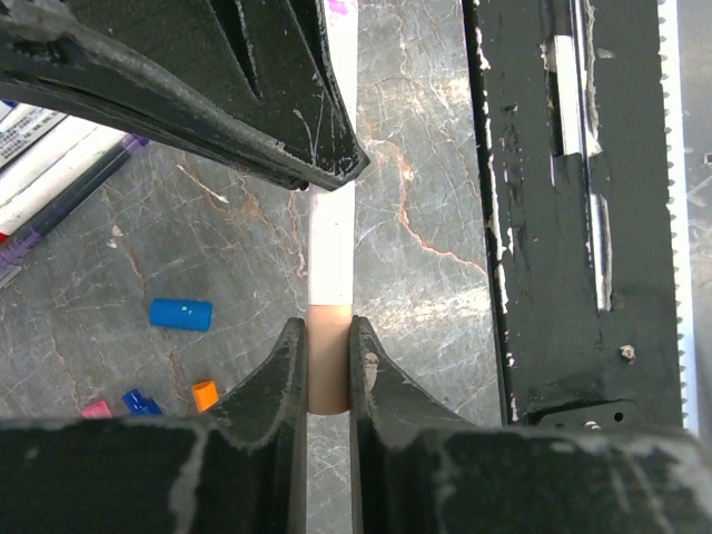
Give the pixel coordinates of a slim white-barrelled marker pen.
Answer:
(329, 250)

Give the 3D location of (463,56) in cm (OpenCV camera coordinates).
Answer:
(6.2, -12.2, 28.0)

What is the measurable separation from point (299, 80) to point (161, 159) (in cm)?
17.3

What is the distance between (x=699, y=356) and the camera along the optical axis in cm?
31.7

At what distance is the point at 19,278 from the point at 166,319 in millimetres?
83

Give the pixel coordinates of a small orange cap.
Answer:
(205, 394)

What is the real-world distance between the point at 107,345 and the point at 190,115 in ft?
0.71

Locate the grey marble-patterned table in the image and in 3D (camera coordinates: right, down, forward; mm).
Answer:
[415,167], at (34, -58, 281)

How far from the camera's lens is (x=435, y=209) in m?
0.28

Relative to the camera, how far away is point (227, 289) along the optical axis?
0.27m

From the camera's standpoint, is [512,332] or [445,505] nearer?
[445,505]

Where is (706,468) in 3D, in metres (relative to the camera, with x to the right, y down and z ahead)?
(0.025, 0.014, 0.034)

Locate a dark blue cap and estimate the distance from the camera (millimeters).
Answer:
(138,402), 259 millimeters

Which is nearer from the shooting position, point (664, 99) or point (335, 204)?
point (335, 204)

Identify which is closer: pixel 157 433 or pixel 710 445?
pixel 157 433

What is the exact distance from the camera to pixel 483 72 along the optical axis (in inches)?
11.11

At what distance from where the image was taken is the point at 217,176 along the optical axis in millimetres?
263

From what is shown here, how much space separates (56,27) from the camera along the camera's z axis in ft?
0.20

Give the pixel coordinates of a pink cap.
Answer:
[97, 411]

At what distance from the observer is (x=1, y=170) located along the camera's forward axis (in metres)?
0.24

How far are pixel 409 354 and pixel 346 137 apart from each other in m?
0.19

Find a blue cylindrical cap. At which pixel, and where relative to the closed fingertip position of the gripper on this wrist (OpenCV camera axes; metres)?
(181, 315), offset (-0.085, 0.007, 0.103)

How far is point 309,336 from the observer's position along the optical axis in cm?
13.0
